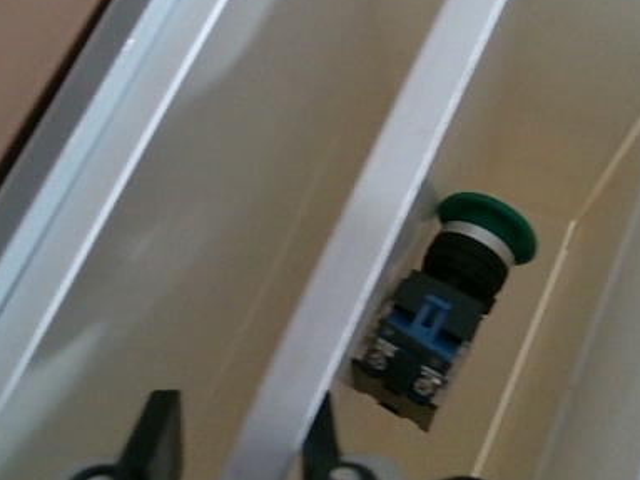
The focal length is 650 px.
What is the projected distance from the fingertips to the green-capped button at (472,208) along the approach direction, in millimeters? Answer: 75 millimeters
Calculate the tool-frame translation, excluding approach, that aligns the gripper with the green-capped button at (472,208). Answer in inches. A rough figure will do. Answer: right 3 inches and up 2 inches
